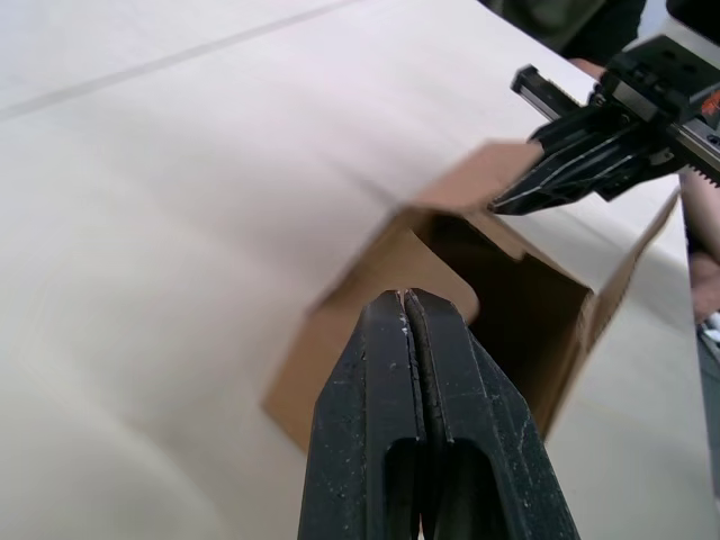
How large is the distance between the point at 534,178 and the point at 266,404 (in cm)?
13.1

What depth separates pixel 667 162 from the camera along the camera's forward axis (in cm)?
18.1

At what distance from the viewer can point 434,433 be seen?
0.058m

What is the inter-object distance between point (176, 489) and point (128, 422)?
26mm

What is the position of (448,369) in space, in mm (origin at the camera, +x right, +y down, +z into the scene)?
(13, 15, 64)

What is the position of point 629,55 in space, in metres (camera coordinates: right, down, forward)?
(0.112, -0.089, 0.182)

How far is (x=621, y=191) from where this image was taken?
188mm

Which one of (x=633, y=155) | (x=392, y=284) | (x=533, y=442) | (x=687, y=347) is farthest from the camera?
(x=687, y=347)

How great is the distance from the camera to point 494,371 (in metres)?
0.067

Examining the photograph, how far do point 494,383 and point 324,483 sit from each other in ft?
0.092

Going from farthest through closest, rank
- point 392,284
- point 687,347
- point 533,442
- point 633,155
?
1. point 687,347
2. point 633,155
3. point 392,284
4. point 533,442

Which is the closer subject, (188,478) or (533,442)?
(533,442)

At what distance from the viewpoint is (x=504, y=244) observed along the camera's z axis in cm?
13.9

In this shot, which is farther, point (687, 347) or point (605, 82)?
point (687, 347)

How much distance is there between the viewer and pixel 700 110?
17.0 cm

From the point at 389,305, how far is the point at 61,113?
217 mm

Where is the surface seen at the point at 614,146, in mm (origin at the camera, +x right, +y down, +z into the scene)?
(102, -49, 177)

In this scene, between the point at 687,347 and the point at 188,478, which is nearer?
the point at 188,478

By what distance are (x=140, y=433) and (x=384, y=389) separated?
4.33 inches

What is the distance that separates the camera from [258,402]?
0.516 feet

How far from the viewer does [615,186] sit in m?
0.183

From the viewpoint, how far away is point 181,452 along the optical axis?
0.458ft
